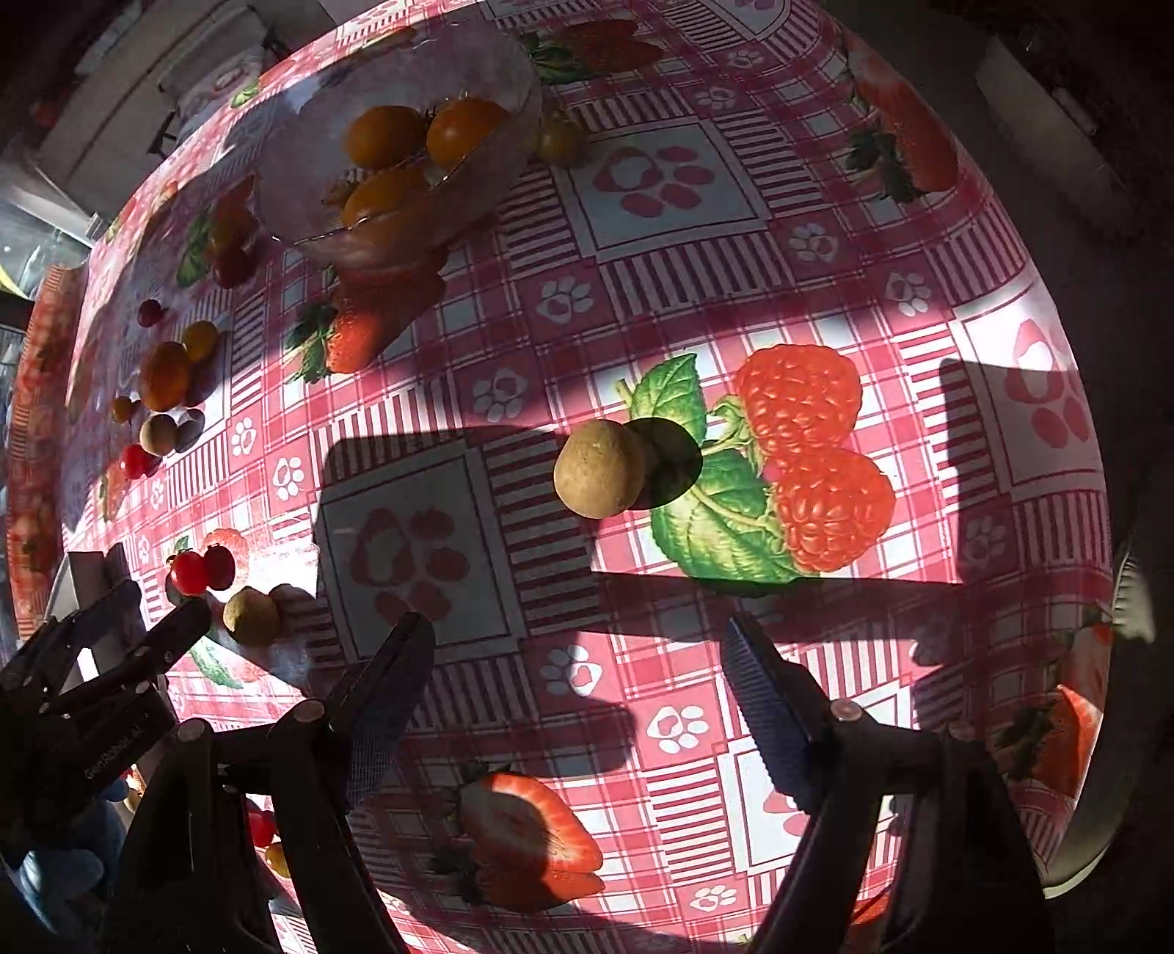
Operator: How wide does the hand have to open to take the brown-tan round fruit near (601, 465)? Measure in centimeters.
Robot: approx. 2.4 centimetres
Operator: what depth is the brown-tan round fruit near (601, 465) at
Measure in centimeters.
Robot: approx. 11.8 centimetres
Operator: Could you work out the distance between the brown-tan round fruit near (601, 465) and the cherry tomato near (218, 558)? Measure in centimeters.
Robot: approx. 19.0 centimetres
